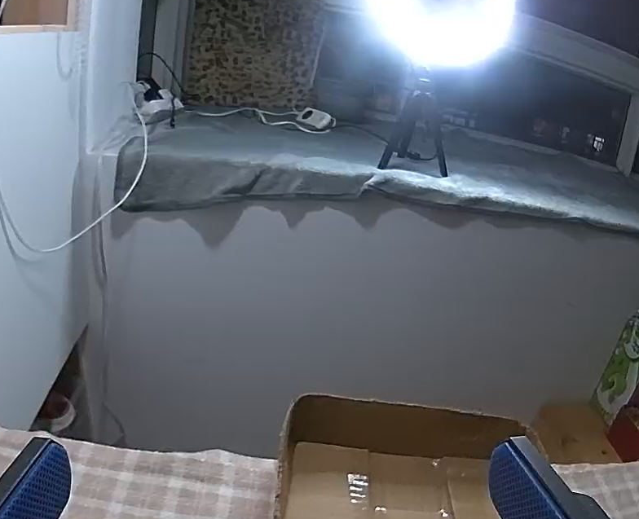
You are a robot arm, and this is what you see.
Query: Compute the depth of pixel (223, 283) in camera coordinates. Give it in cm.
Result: Somewhere near 83.7 centimeters.
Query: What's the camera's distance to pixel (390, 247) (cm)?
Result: That's 83.5 centimeters.
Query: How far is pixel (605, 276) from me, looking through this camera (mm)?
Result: Maybe 894 millimeters.
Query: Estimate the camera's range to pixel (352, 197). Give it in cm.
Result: Close to 79.3 centimeters.
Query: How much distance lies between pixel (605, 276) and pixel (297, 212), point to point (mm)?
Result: Somewhere around 627 millimeters.
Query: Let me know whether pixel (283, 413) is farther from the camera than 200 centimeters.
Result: no
